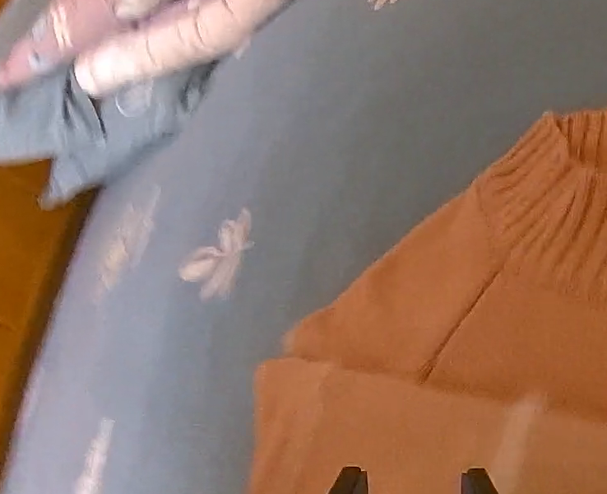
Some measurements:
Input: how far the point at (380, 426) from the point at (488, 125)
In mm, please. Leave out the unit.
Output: 160
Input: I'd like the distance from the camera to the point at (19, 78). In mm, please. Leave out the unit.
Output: 962
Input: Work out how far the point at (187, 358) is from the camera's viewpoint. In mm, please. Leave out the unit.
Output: 481
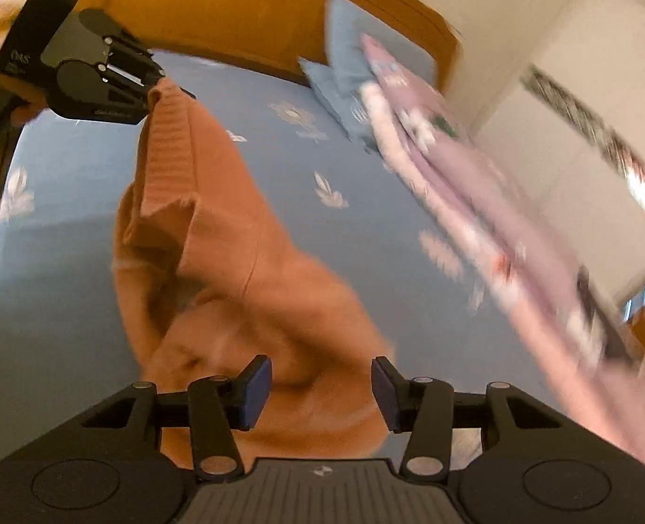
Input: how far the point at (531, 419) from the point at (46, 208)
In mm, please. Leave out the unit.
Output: 522
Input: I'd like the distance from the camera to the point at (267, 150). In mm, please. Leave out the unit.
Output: 726
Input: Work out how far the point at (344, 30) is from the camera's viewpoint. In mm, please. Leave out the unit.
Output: 1033
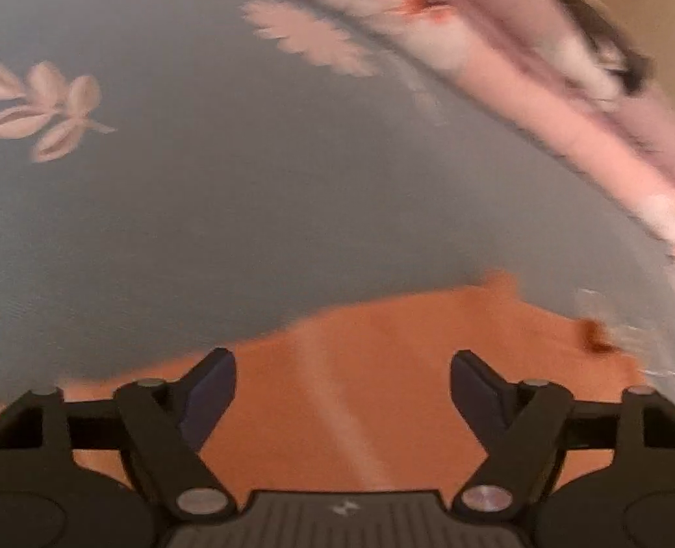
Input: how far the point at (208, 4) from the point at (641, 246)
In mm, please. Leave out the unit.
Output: 753
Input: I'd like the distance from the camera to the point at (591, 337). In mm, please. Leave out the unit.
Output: 385
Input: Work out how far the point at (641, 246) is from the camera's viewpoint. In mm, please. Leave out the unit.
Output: 720
